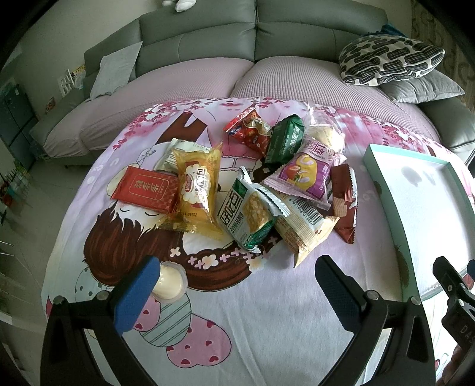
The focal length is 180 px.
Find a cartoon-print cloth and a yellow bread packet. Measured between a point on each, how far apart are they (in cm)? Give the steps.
Cartoon-print cloth: pixel (253, 319), depth: about 14.9 cm
Yellow bread packet: pixel (198, 168), depth: about 18.5 cm
Difference in the image plane: about 15.8 cm
Depth difference = 18.5 - 14.9 = 3.6 cm
Distance = sqrt(difference in the image plane^2 + depth difference^2) = sqrt(15.8^2 + 3.6^2) = 16.2 cm
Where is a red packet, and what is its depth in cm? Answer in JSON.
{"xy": [144, 188], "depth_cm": 23.3}
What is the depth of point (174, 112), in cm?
36.2
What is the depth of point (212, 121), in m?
0.316
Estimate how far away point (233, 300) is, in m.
0.162
